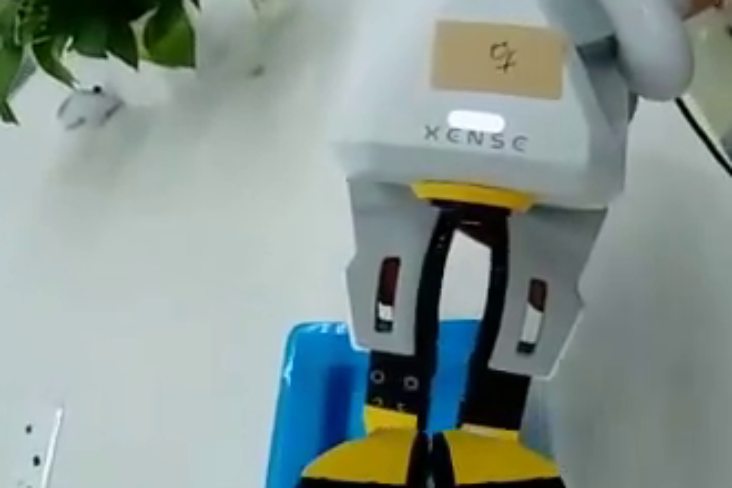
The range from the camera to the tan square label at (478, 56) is 9 centimetres.
